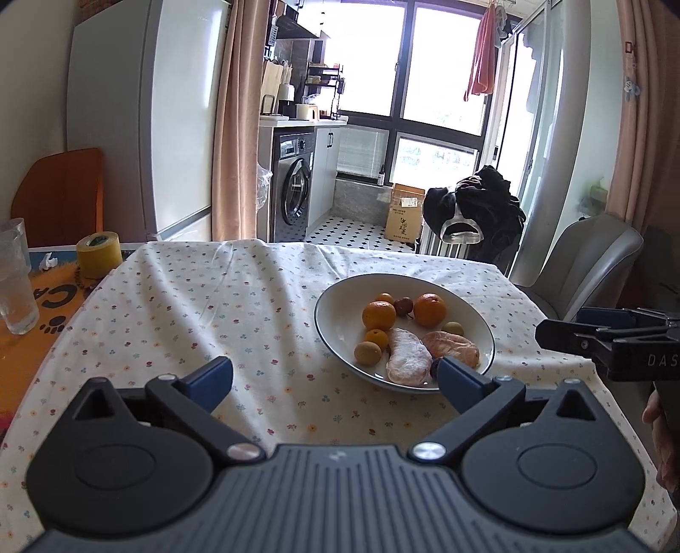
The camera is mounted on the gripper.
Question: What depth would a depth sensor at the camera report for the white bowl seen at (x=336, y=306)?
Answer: 37.1 cm

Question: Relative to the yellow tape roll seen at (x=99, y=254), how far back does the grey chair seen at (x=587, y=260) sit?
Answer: 52.8 cm

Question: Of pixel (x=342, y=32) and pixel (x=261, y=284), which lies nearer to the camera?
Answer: pixel (x=261, y=284)

